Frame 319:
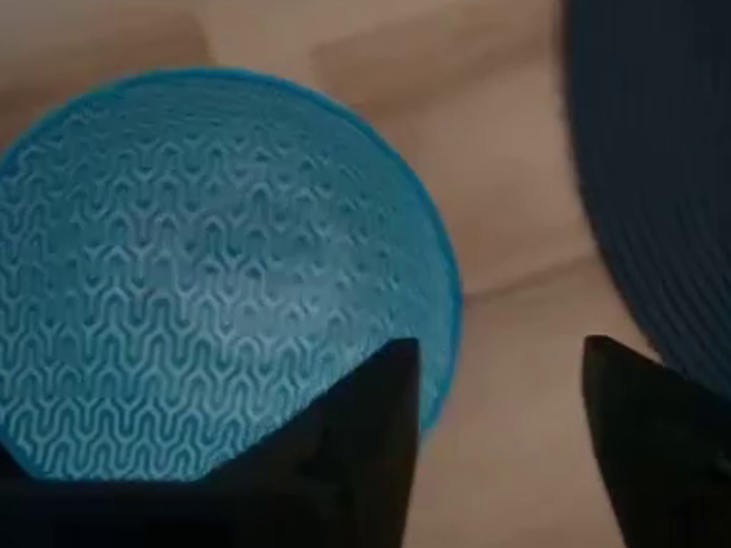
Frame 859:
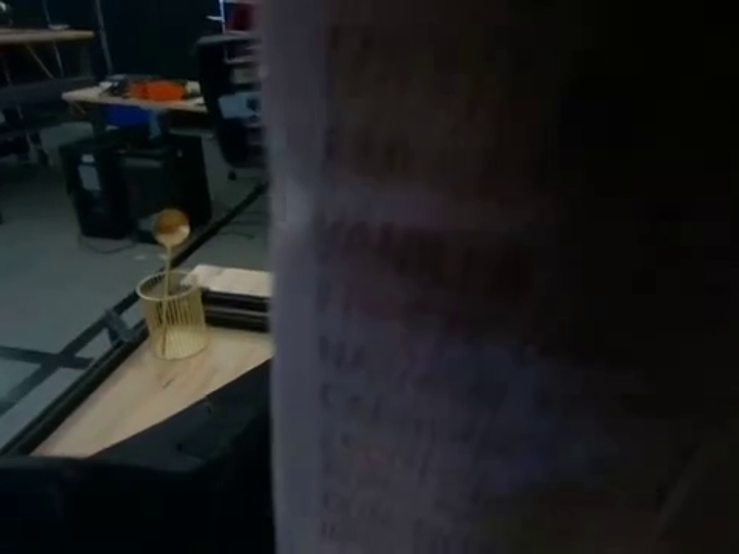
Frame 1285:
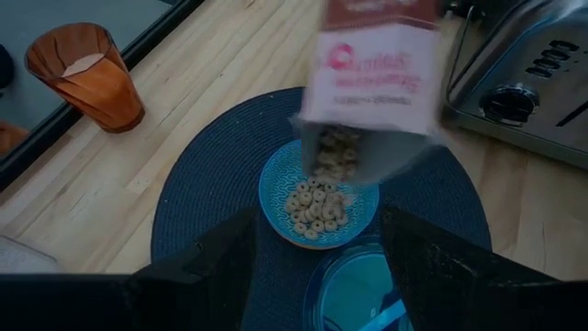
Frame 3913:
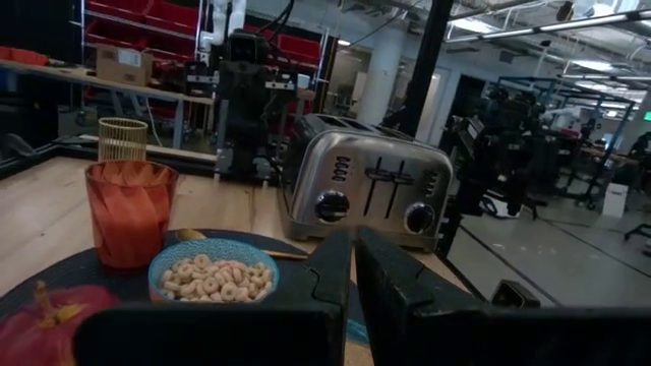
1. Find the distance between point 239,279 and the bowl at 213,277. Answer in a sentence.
The real-world distance between point 239,279 and the bowl at 213,277 is approximately 2.5 centimeters.
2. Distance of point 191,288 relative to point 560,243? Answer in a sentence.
The distance separating point 560,243 and point 191,288 is roughly 423.6 centimeters.
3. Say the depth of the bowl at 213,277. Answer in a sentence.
In camera coordinates, the bowl at 213,277 has a depth of 31.4 centimeters.
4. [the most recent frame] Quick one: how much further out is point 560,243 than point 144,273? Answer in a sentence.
The depth of point 560,243 exceeds that of point 144,273 by 317.7 centimeters.
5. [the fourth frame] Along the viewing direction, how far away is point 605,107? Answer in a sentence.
Seen from the camera, point 605,107 lies at a depth of 458.4 centimeters.
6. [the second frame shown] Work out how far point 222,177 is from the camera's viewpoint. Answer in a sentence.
The distance from the camera to point 222,177 is 385.1 centimeters.
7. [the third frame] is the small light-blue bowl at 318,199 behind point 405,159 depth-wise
yes
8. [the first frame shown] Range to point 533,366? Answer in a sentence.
Point 533,366 lies at roughly 21.3 centimeters from the camera.
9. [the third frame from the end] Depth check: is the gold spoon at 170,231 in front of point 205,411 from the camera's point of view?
no
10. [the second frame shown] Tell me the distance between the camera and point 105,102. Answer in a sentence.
Point 105,102 is at a depth of 287.5 centimeters.
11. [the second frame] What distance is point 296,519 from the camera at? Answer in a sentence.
Relative to the camera, point 296,519 sits at a depth of 7.0 centimeters.
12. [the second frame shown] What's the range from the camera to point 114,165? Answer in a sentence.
Measured from the camera, point 114,165 is 286.0 centimeters away.
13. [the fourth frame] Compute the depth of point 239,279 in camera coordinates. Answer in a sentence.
The depth at point 239,279 is 31.8 centimeters.
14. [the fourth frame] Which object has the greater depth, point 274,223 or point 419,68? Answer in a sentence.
Ranking point 274,223 and point 419,68 by depth, the farther comes out as point 419,68.
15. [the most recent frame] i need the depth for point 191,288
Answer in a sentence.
Relative to the camera, point 191,288 sits at a depth of 30.0 centimeters.
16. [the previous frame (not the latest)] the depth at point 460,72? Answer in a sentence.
The camera is separated from point 460,72 by 37.0 centimeters.
